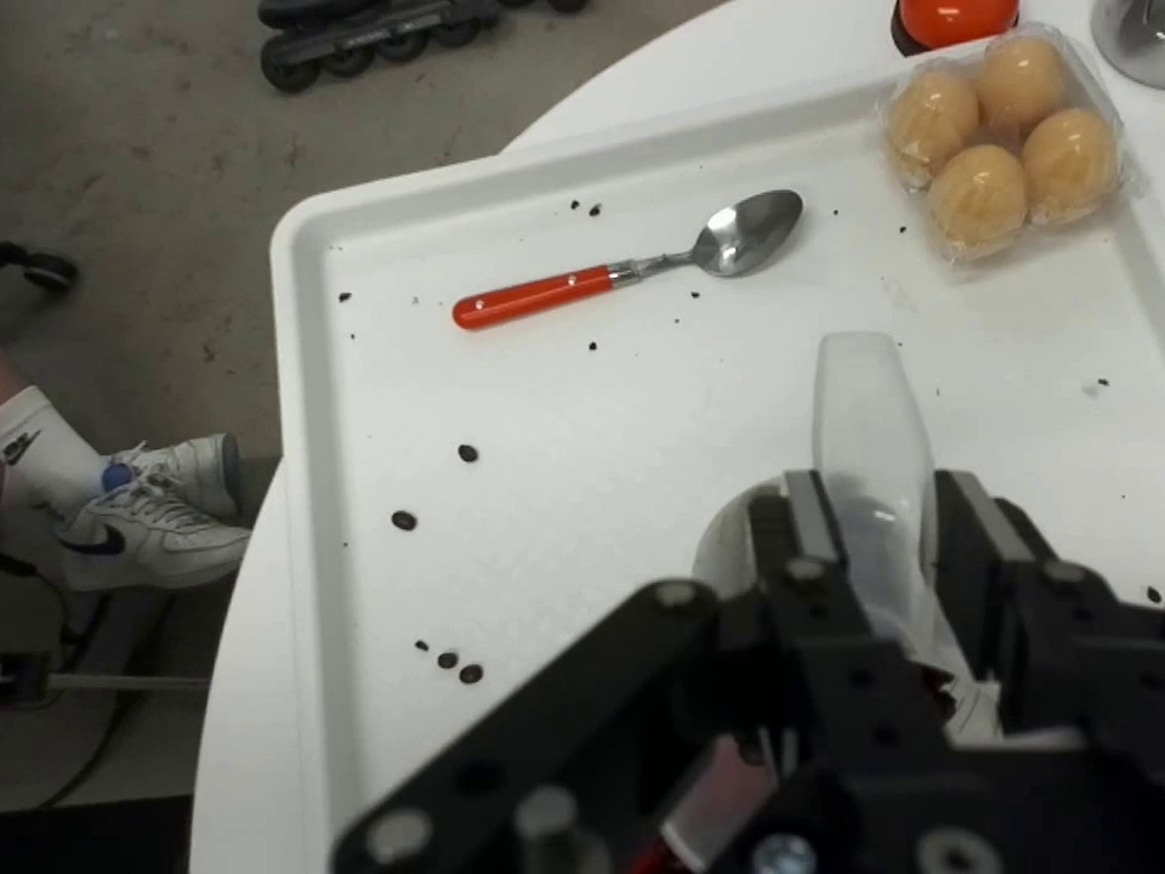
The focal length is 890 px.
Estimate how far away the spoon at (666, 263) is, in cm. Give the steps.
True span ≈ 17.6 cm
Edge pixels: (482, 329), (800, 216)
Span in pixels = sqrt((800 - 482)^2 + (329 - 216)^2) = 337 px
Depth = focal length * true span / span in pixels = 890 * 17.6 / 337 = 46.5 cm
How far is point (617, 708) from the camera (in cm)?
9.9
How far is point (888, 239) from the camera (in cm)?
46.8
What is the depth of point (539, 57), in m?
1.407
